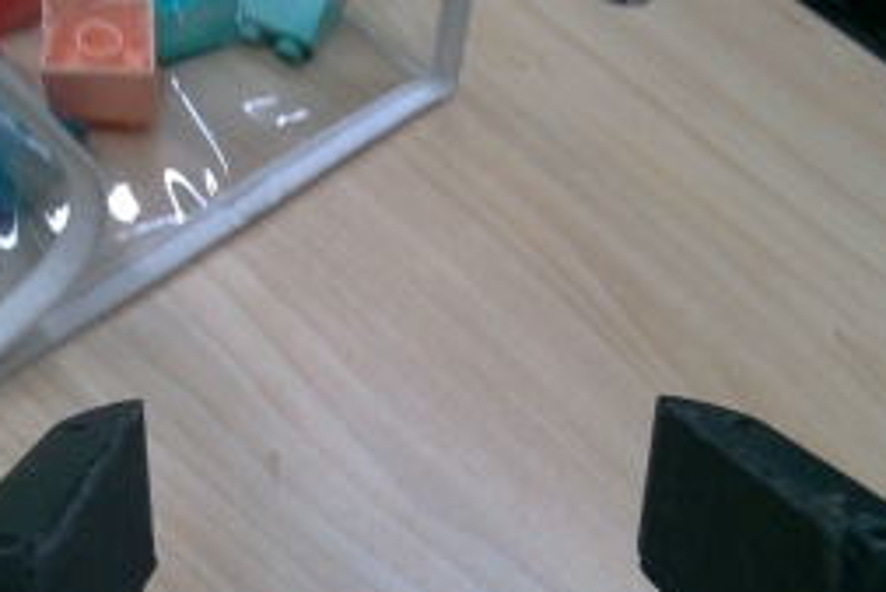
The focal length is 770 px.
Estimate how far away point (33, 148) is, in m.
0.201
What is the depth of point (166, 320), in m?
0.210
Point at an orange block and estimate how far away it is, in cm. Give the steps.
Pixel: (99, 68)
Endpoints: (43, 57), (155, 57)
Apparent span = 155 - 43 = 112 px
True span ≈ 3.1 cm
Distance from the camera = focal length · true span / apparent span = 770 · 3.1 / 112 = 21.3 cm
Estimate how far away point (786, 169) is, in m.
0.312
